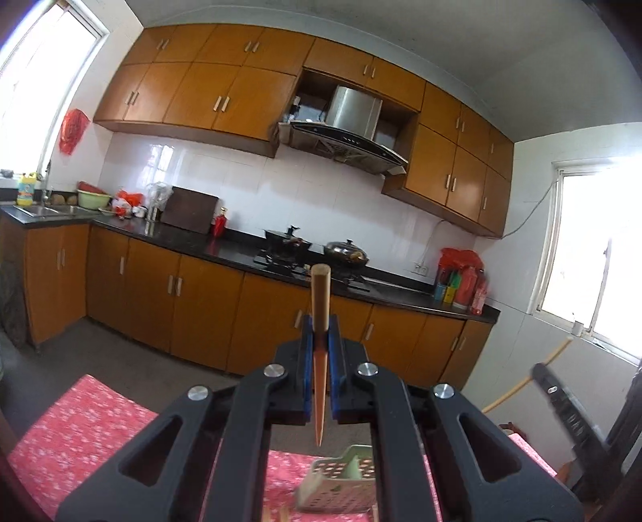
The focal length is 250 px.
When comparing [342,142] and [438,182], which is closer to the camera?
[342,142]

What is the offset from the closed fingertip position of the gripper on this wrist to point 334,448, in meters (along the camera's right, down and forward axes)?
(0.075, 0.944, 0.895)

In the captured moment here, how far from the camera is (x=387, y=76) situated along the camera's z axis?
1.36 m

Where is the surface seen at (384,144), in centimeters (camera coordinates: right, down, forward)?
(53.1, -96.6, 181.2)

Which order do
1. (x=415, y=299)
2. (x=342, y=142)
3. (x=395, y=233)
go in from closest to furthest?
1. (x=342, y=142)
2. (x=415, y=299)
3. (x=395, y=233)

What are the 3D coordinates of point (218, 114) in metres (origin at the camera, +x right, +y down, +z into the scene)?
(-0.638, -0.929, 1.258)

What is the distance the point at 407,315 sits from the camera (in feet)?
4.74

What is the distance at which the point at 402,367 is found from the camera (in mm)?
1520

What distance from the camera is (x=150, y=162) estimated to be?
5.070 feet

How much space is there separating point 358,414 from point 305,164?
6.099 feet

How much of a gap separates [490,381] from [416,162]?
5.778ft

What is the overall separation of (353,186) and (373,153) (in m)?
0.45

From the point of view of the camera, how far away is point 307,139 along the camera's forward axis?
1470 mm

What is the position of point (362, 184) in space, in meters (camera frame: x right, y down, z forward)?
(0.329, -0.602, 1.839)

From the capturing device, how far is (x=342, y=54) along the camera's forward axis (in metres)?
1.29

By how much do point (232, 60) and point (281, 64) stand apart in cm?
34.7

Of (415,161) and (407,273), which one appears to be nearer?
(415,161)

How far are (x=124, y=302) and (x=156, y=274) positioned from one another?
341mm

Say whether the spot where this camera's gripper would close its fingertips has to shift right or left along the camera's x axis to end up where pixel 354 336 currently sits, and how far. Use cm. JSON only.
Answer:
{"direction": "right", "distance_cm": 20.7}

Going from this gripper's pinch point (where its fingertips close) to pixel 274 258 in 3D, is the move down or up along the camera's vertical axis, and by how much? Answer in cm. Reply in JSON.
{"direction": "up", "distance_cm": 6.0}

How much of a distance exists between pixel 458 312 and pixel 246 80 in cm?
214.8

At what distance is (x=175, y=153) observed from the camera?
1.57 m

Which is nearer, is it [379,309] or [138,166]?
[379,309]

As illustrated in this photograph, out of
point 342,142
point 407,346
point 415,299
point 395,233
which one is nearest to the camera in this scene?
point 342,142

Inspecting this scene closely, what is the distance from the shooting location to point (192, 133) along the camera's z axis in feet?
4.45

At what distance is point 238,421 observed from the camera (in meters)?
0.05

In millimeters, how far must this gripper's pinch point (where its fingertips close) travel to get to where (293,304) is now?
1217
